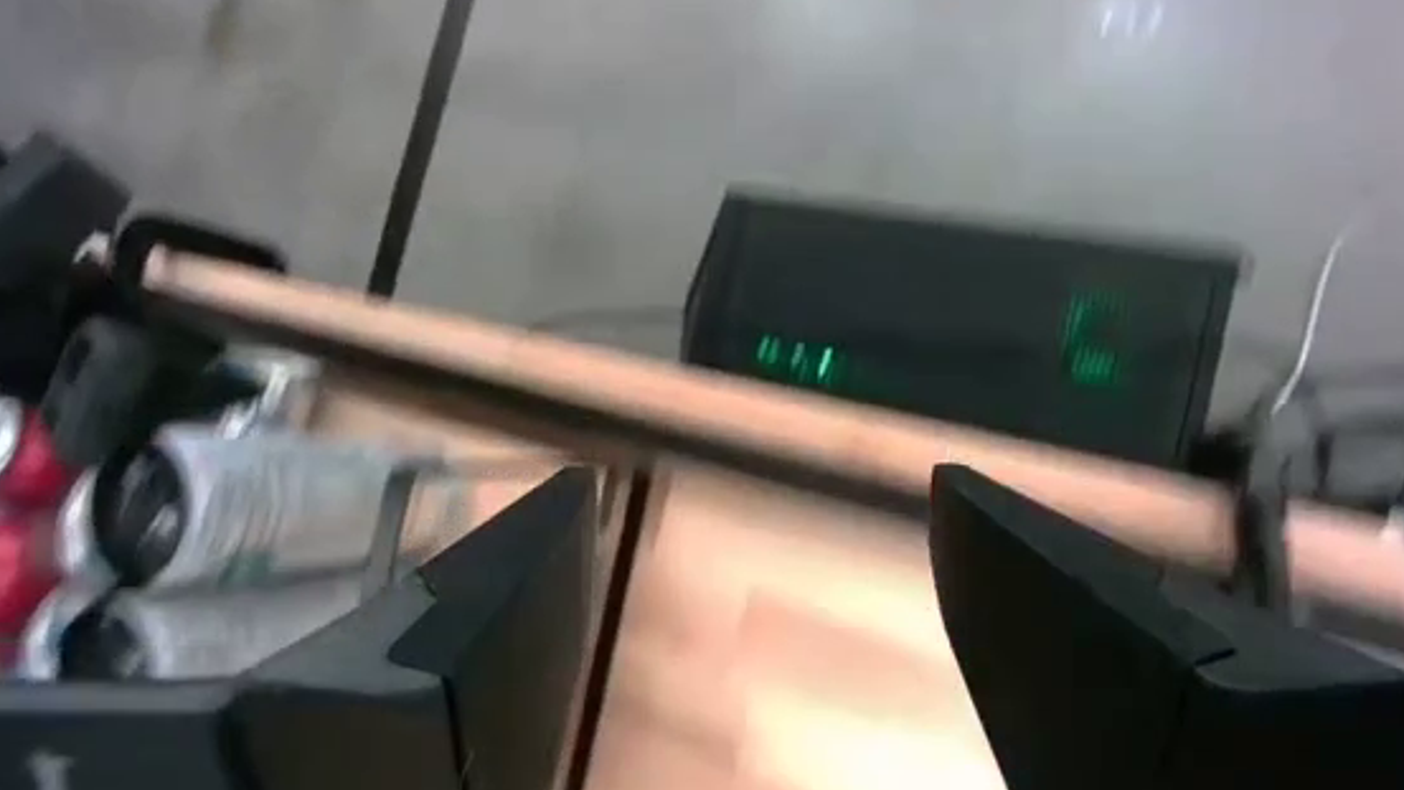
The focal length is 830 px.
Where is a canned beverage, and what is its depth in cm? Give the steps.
Pixel: (224, 511)
Endpoints: (246, 438), (246, 582)
Size in the image = 582 - 438 = 144 px
Real size: about 5.6 cm
Distance = focal length * real size / size in the image = 830 * 5.6 / 144 = 32.3 cm
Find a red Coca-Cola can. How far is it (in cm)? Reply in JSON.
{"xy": [3, 463], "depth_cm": 39.6}
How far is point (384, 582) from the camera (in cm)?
38.2
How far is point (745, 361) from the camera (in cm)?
79.6
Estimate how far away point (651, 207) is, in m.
1.415
